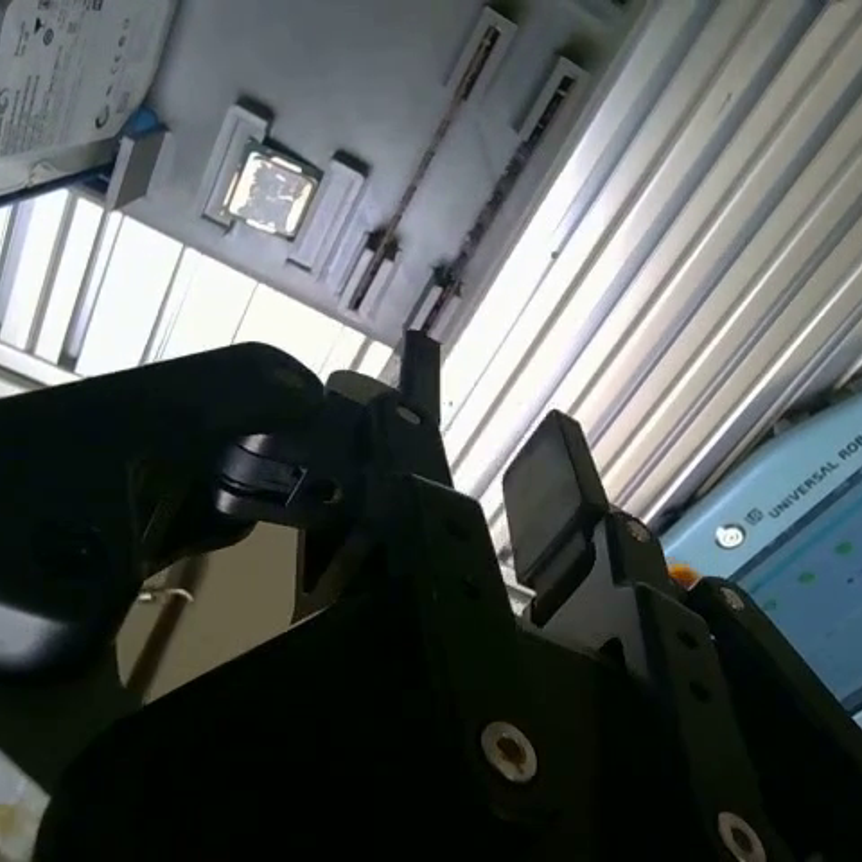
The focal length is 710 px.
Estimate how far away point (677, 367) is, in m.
0.387
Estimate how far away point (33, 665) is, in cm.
6.3
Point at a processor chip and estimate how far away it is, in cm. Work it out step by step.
Pixel: (270, 196)
Opposite edges: (237, 176), (306, 211)
Size in the image = sqrt((306 - 237)**2 + (211 - 176)**2) = 77 px
Actual size ~ 3.4 cm
Depth = focal length * actual size / size in the image = 710 * 3.4 / 77 = 31.4 cm
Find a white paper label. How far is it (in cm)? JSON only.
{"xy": [78, 61], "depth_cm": 23.9}
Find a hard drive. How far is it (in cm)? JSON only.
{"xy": [15, 94], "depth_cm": 21.4}
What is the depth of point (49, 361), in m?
0.384
